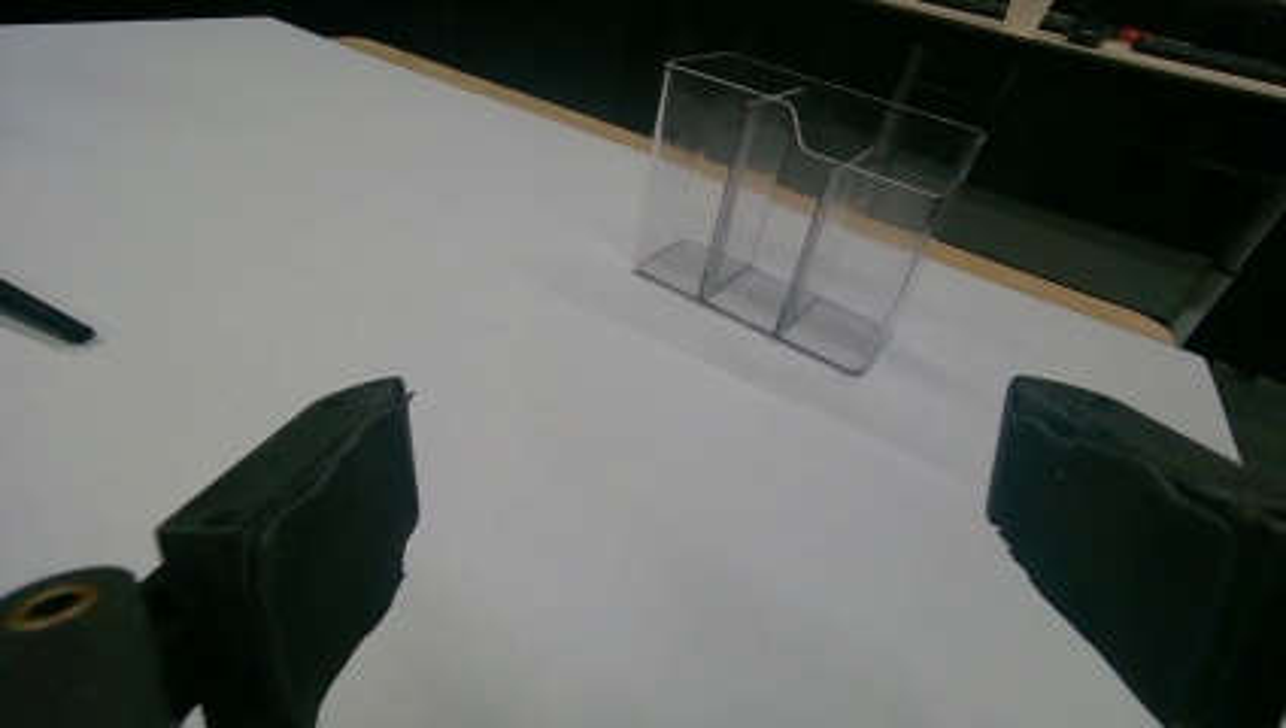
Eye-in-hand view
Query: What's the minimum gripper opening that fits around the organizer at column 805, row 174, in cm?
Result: 12.4 cm
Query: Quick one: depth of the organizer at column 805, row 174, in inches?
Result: 10.4 in
